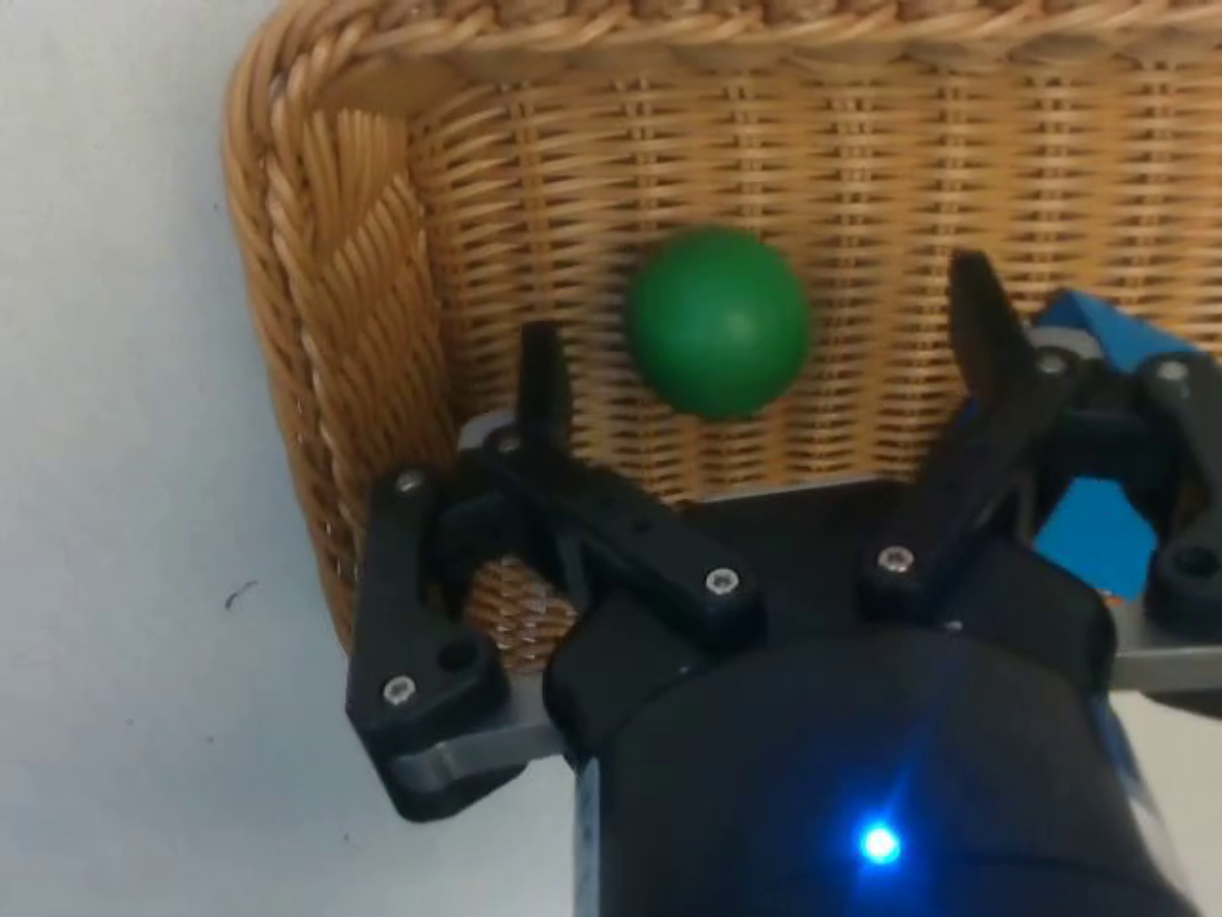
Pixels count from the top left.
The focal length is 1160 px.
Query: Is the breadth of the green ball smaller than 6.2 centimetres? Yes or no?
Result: Yes.
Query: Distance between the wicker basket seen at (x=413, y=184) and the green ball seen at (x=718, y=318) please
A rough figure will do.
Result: Somewhere around 8 centimetres.
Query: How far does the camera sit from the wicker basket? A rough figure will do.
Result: It's roughly 27 centimetres from the lens.
